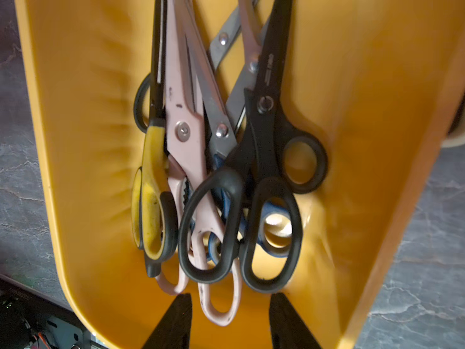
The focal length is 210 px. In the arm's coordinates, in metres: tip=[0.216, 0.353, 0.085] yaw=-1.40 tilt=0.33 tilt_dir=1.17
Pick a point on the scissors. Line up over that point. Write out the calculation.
Scissors: at (217, 164)
Where the gripper would land: (243, 265)
Error right in the image ~ -0.024 m
Error up in the image ~ 0.051 m
Image right, in the arm's axes = (cos(yaw), sin(yaw)) = (cos(-1.40), sin(-1.40)) = (0.170, -0.985)
Image up, in the arm's axes = (-sin(yaw), cos(yaw)) = (0.985, 0.170)
Move = error right * image right + error up * image up = -0.024 * (0.170, -0.985) + 0.051 * (0.985, 0.170) = (0.046, 0.032) m
New position = tip + move = (0.216, 0.353) + (0.046, 0.032) = (0.262, 0.385) m
Length of the move = sqrt(0.046**2 + 0.032**2) = 0.056 m
Lined up before the move (within 0.02 m)? 0.056 >= 0.02, so no
